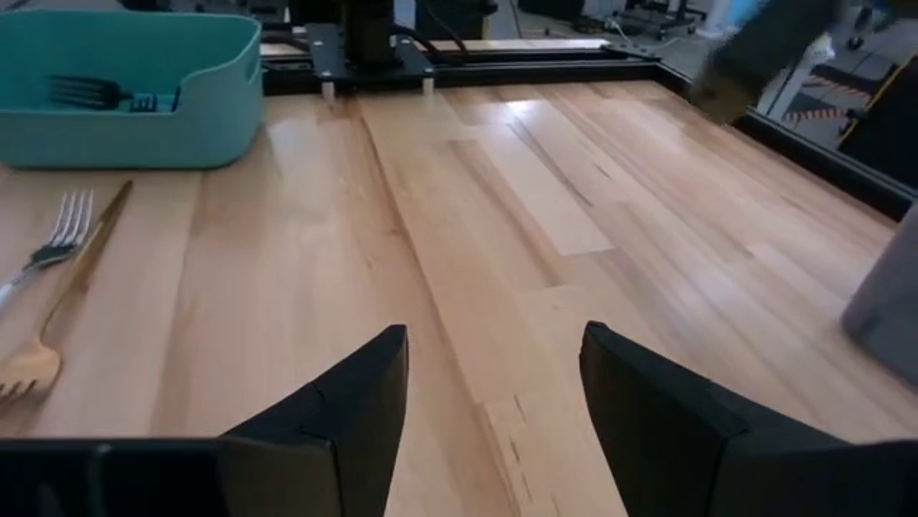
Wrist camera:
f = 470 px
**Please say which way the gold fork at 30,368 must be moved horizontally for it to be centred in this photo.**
right

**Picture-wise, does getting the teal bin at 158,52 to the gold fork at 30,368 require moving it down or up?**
down

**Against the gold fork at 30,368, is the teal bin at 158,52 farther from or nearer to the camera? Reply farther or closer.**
farther

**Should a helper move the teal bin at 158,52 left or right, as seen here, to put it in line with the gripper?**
right

